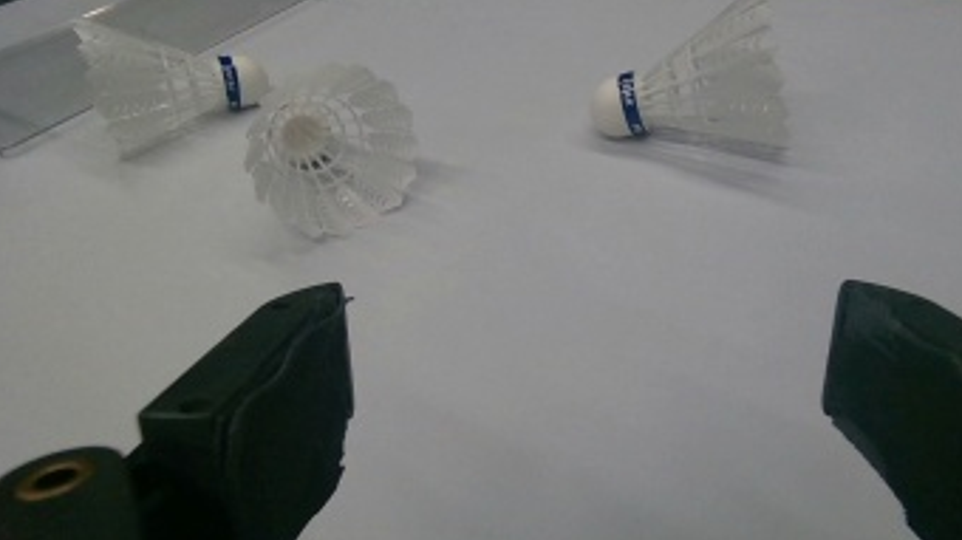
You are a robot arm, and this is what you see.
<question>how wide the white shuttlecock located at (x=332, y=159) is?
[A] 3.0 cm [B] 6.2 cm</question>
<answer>B</answer>
